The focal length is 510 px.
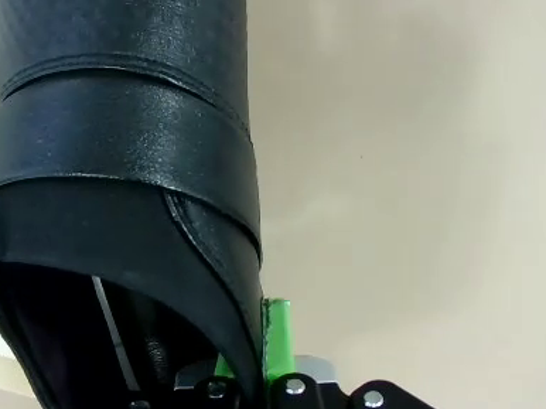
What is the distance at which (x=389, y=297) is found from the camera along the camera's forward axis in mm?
451

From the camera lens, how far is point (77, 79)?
0.338 feet

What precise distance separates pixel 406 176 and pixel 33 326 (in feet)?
1.114

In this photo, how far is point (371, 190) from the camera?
0.415 meters

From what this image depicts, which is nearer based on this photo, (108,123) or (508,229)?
(108,123)

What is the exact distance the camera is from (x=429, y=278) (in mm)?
446

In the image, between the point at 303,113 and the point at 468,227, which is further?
the point at 468,227

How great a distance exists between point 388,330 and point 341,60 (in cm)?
24.8

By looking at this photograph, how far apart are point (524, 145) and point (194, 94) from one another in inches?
14.95

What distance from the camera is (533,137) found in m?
0.408

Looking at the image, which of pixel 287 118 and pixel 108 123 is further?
pixel 287 118

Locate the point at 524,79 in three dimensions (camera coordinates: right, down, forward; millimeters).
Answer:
(214, -102, 390)

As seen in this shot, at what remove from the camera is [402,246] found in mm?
434

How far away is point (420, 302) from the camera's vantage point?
45.4 cm

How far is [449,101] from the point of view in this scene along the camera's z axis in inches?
15.49

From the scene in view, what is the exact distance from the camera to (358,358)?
0.473 metres

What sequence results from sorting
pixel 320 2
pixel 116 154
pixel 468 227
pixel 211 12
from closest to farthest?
pixel 116 154
pixel 211 12
pixel 320 2
pixel 468 227

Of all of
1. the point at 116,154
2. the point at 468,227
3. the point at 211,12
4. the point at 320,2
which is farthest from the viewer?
the point at 468,227

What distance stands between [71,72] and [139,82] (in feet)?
0.051

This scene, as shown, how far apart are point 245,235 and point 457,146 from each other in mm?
328

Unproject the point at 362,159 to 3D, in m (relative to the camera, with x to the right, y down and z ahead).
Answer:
(0.072, -0.036, 0.406)

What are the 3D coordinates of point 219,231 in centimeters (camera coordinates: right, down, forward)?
(-1.2, 0.6, 11.3)

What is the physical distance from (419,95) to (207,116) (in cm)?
31.2
